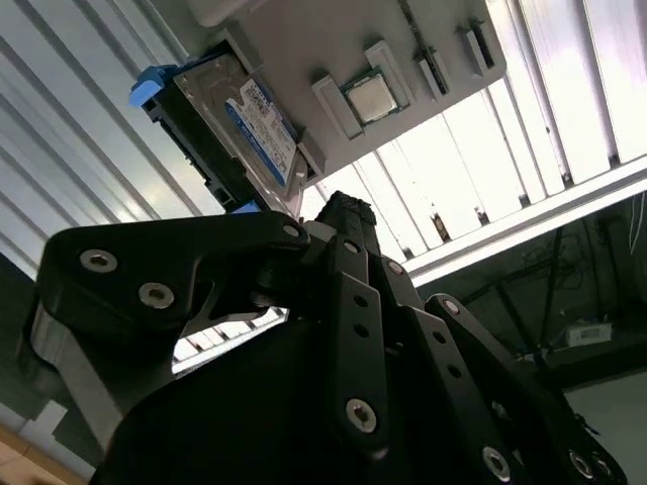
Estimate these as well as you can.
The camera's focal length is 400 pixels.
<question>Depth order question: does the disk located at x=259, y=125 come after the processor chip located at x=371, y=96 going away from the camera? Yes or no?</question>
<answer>no</answer>
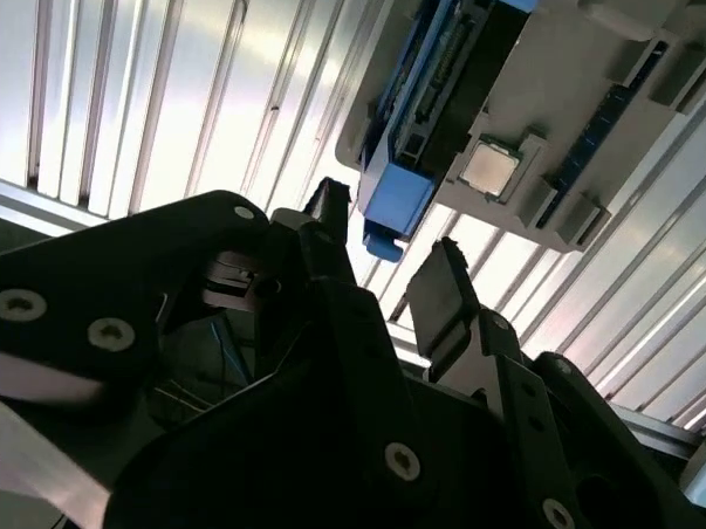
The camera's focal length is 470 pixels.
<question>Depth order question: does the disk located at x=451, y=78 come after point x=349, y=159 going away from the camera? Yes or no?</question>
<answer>no</answer>
